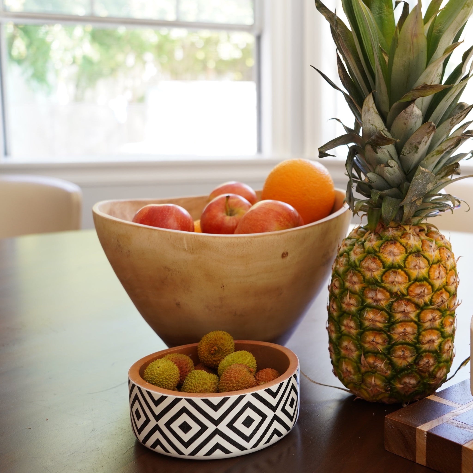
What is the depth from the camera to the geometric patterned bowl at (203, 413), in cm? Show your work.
Edges: (129, 399), (299, 399)
Physical size across the view: about 15.1 cm
Size in the image = 299 - 129 = 170 px
Focal length: about 540 px
Distance from the camera = focal length * physical size / size in the image = 540 * 15.1 / 170 = 48.0 cm
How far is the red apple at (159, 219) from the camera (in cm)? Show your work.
Edges: (132, 218), (194, 227)
Physical size across the view: about 8.1 cm
Size in the image = sqrt((194 - 132)^2 + (227 - 218)^2) = 63 px
Distance from the camera = focal length * physical size / size in the image = 540 * 8.1 / 63 = 69.4 cm
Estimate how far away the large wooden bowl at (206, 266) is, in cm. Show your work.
Edges: (95, 232), (350, 221)
Physical size across the view: about 30.2 cm
Size in the image = sqrt((350 - 95)^2 + (232 - 221)^2) = 255 px
Distance from the camera = focal length * physical size / size in the image = 540 * 30.2 / 255 = 64.0 cm
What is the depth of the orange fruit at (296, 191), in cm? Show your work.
Edges: (262, 191), (335, 191)
Physical size across the view: about 11.1 cm
Size in the image = 335 - 262 = 73 px
Distance from the camera = focal length * physical size / size in the image = 540 * 11.1 / 73 = 82.1 cm
